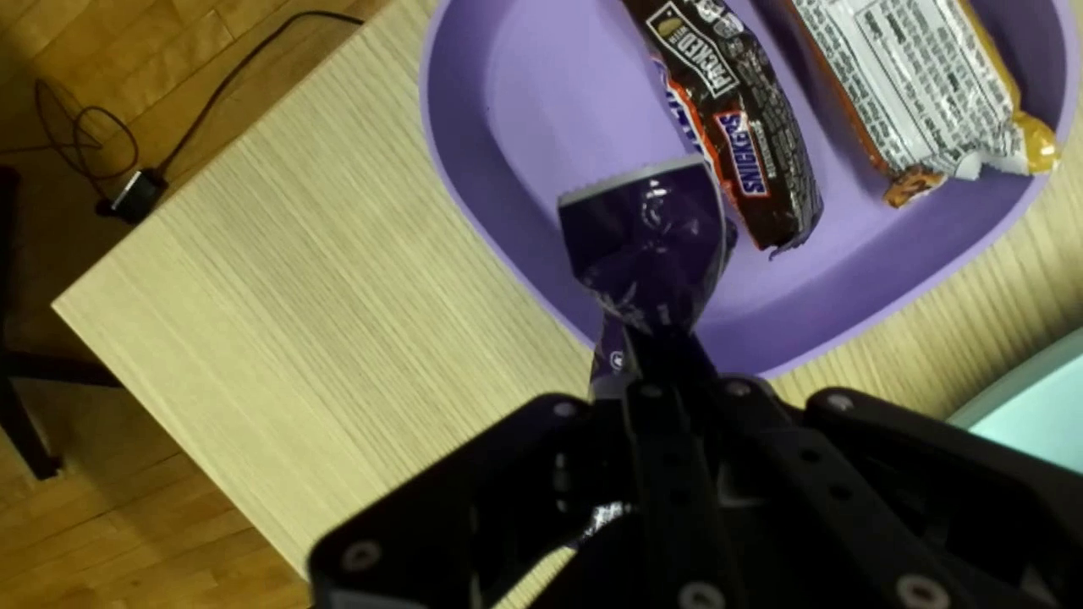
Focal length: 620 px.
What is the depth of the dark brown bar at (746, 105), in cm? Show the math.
Actual size: about 3.4 cm
Edge pixels: (690, 132), (781, 90)
Apparent size = sqrt((781 - 690)^2 + (132 - 90)^2) = 100 px
Distance = focal length * actual size / apparent size = 620 * 3.4 / 100 = 21.1 cm
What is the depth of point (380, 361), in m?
0.30
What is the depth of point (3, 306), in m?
1.24
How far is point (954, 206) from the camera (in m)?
0.21
